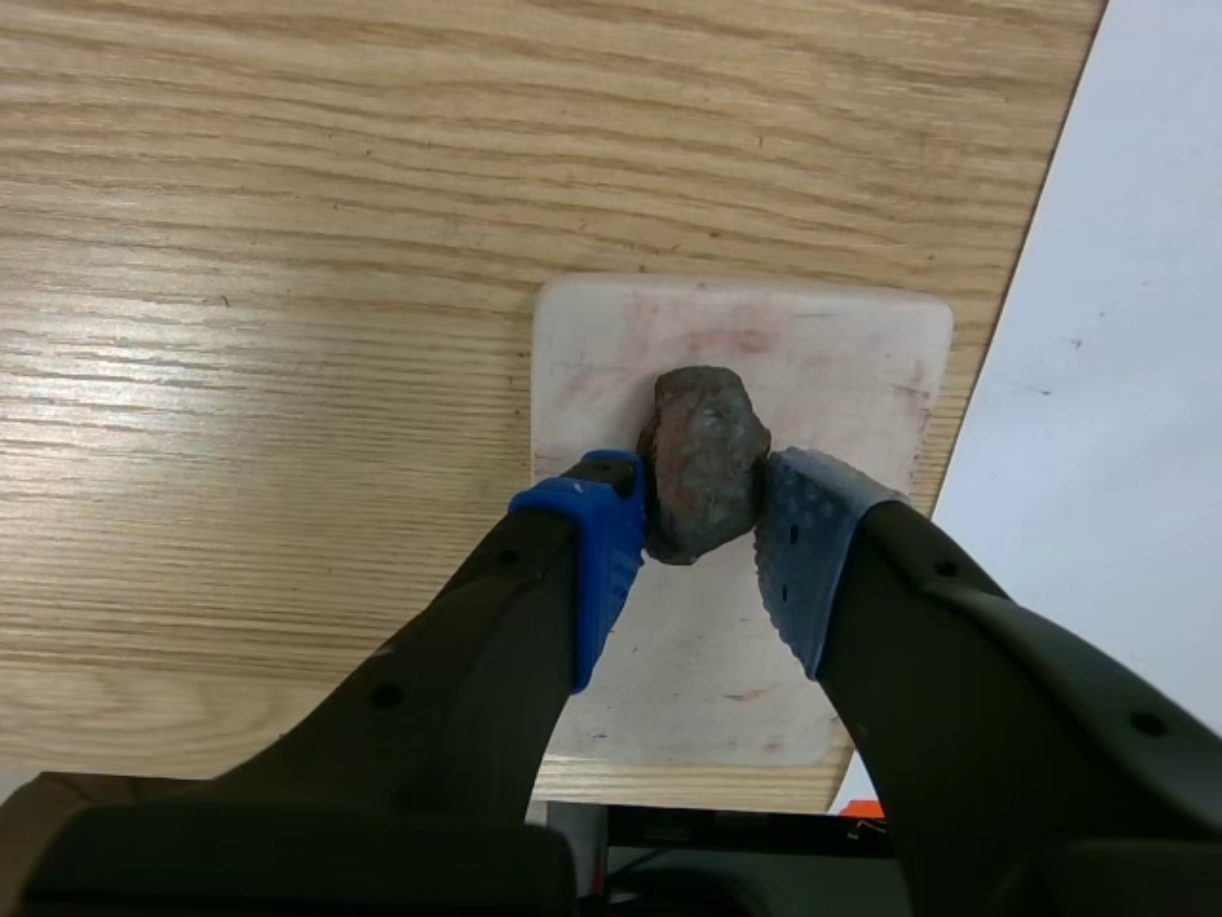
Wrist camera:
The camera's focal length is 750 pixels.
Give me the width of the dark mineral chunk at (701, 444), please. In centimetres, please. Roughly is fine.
~2 centimetres.
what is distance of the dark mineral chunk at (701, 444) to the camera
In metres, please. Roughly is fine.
~0.12 metres.
